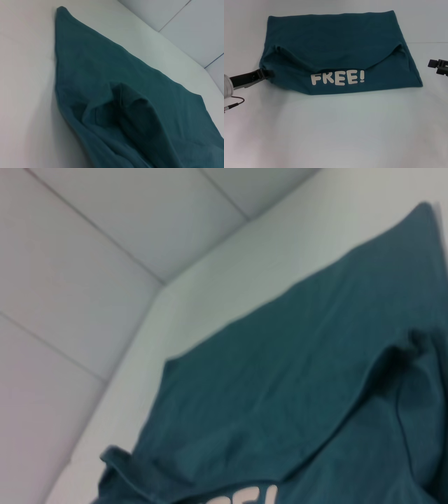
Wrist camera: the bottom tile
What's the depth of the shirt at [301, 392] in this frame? about 47 centimeters
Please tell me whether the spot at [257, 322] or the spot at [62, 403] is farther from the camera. the spot at [62, 403]
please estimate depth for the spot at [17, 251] about 102 centimeters
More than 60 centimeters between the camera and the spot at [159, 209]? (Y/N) Y
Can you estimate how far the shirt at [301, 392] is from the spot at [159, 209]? about 78 centimeters
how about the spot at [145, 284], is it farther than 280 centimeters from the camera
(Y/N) N
